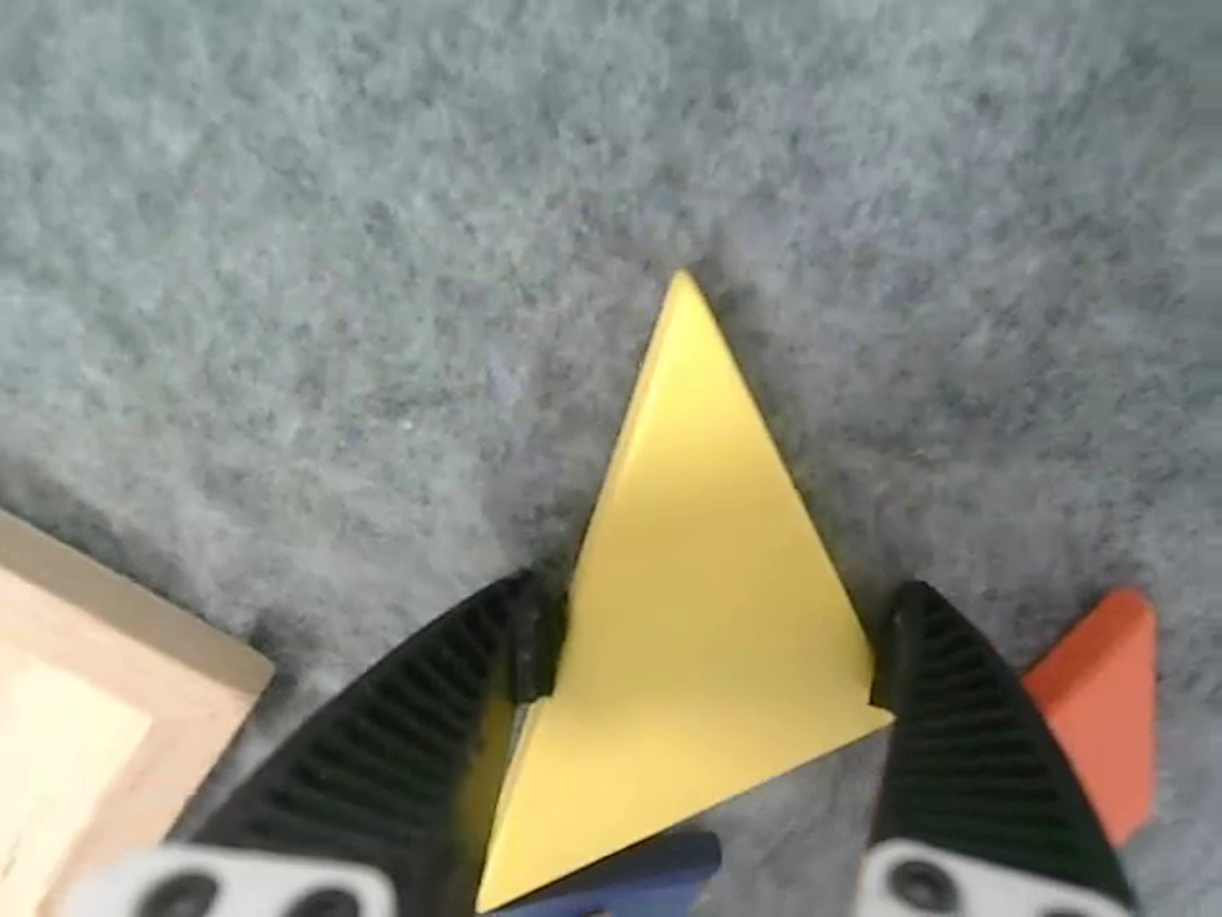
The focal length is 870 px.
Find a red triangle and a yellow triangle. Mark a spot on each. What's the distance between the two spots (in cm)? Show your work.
Red triangle: at (1093, 686), depth ≈ 11.4 cm
Yellow triangle: at (715, 667), depth ≈ 11.5 cm
Difference across the image ≈ 4.9 cm
Depth difference = 11.5 − 11.4 = 0.1 cm
Distance = √(difference across the image² + depth difference²) = √(4.9² + 0.1²) = 4.9 cm
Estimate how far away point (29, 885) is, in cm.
13.7
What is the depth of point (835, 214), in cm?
10.1
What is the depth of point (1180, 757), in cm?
13.1
